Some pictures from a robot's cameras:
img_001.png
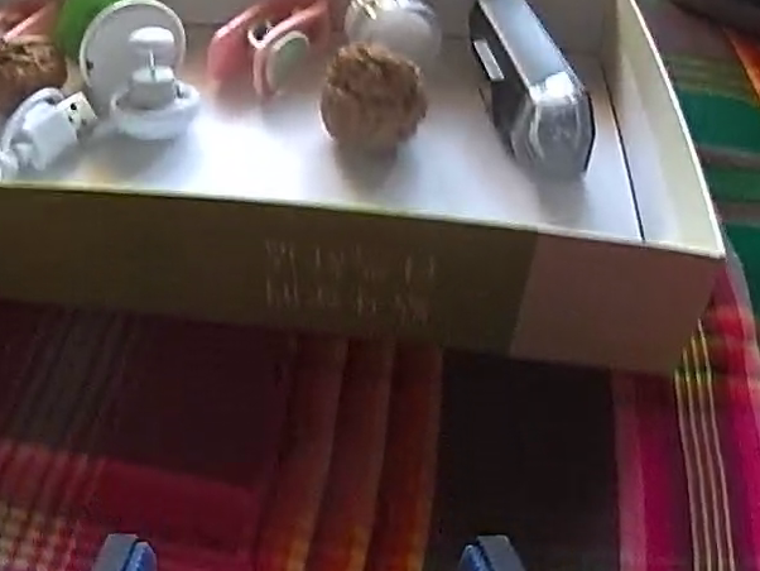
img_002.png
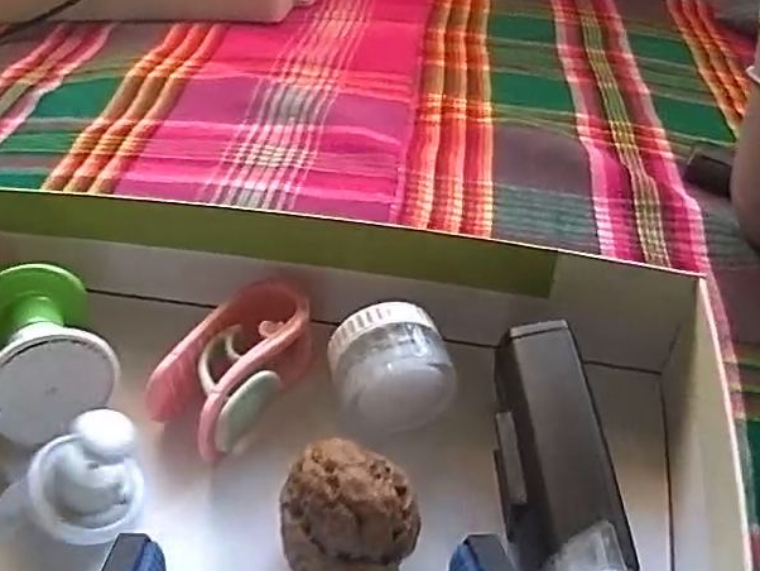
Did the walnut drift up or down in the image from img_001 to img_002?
down
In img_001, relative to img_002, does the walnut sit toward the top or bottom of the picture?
top
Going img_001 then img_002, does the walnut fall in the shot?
yes
